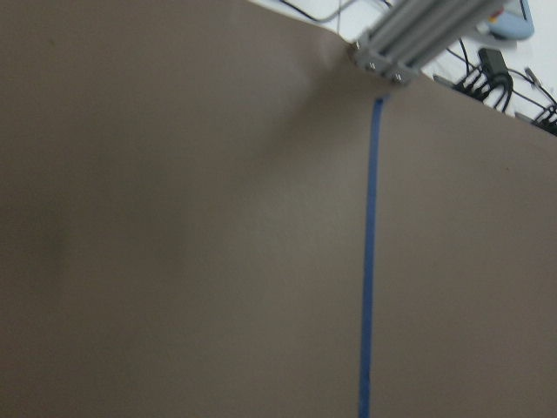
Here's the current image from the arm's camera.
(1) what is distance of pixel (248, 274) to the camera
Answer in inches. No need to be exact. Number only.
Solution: 12
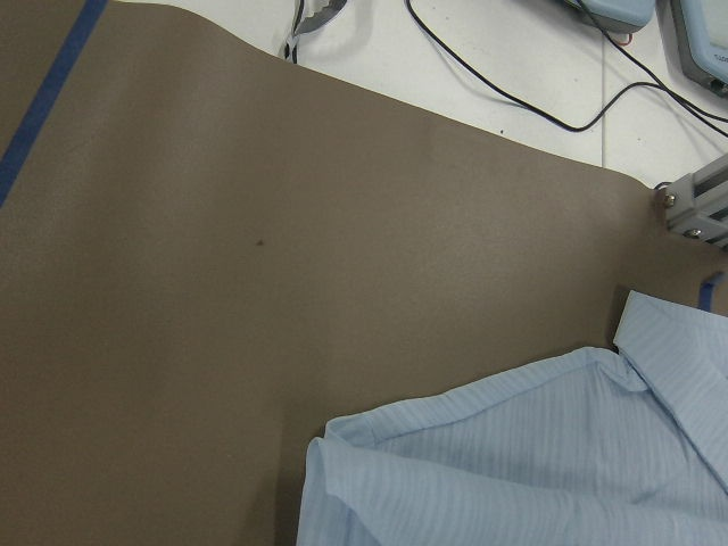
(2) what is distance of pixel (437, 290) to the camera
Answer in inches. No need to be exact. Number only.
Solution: 11
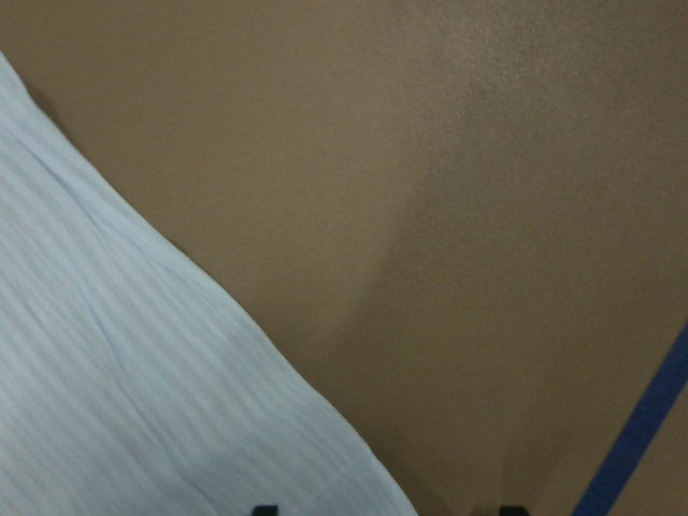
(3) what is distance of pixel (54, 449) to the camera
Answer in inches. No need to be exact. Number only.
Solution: 6
